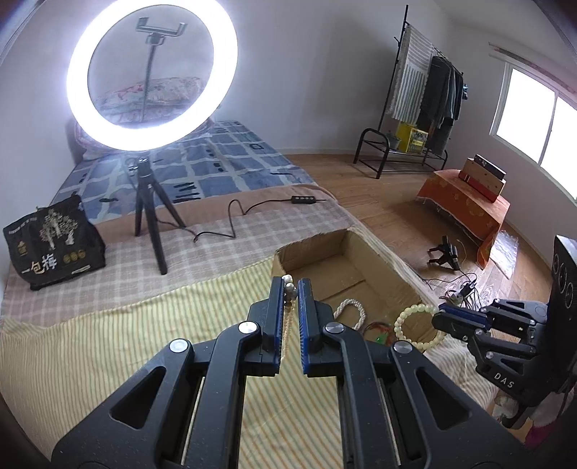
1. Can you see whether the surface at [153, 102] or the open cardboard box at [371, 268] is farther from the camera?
the surface at [153, 102]
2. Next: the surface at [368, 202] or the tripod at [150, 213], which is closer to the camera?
the tripod at [150, 213]
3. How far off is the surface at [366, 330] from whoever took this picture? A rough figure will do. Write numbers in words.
three hundred eleven millimetres
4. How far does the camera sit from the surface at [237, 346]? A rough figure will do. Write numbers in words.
sixty-seven millimetres
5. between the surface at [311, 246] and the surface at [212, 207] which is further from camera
the surface at [212, 207]
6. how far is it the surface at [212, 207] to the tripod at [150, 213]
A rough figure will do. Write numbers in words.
two hundred four millimetres
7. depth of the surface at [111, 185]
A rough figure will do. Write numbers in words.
five hundred fifty millimetres
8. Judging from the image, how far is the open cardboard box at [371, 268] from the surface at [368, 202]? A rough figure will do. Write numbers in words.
one thousand ninety-four millimetres
